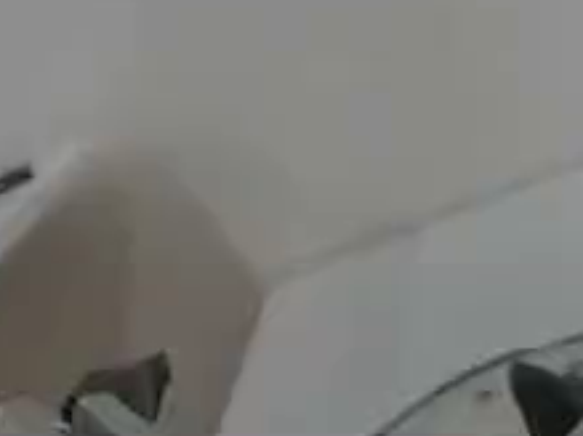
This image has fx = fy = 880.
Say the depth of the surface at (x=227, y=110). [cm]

Roughly 78.0 centimeters.

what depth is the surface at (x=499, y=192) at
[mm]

Roughly 773 millimeters.

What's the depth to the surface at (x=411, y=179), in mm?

Roughly 783 millimeters.

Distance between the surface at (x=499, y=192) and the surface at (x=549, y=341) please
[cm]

Roughly 23.9 centimeters.

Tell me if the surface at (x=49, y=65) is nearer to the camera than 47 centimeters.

No.

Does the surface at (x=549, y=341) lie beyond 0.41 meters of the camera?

Yes.

